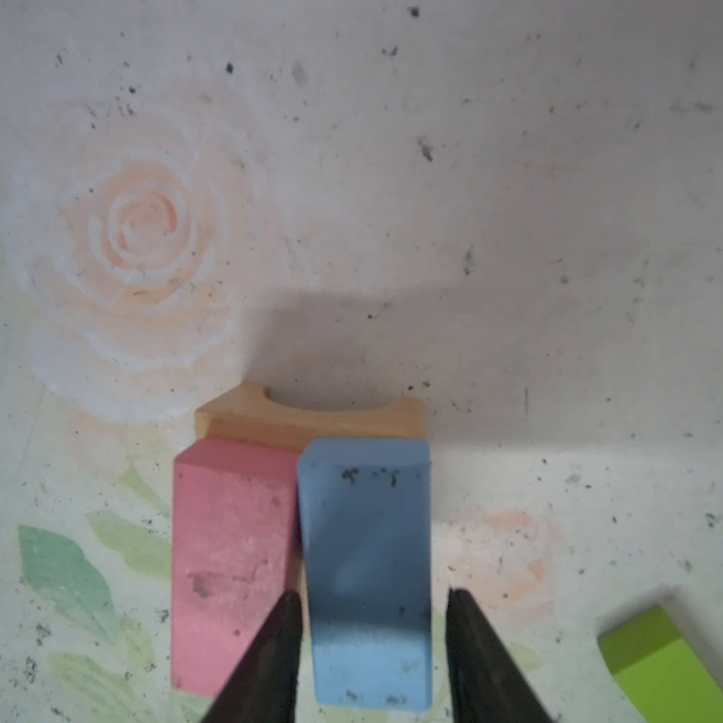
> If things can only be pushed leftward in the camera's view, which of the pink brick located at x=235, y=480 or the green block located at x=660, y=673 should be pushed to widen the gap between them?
the pink brick
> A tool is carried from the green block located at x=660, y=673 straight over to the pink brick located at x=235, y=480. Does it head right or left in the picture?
left
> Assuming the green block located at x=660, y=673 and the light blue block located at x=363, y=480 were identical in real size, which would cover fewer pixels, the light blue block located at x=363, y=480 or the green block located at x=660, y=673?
the green block
